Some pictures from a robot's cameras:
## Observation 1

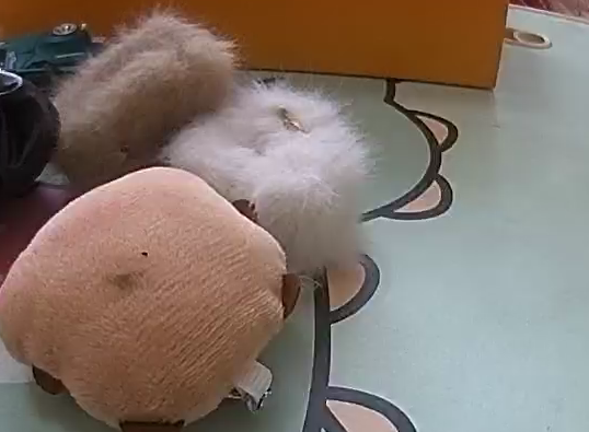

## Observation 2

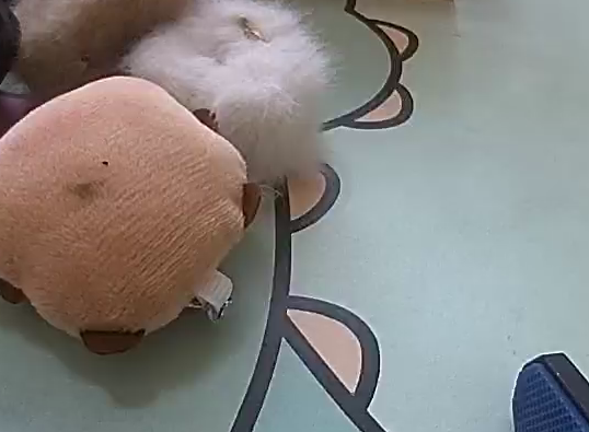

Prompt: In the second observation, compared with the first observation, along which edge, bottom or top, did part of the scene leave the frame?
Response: top

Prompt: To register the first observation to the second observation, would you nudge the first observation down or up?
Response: up

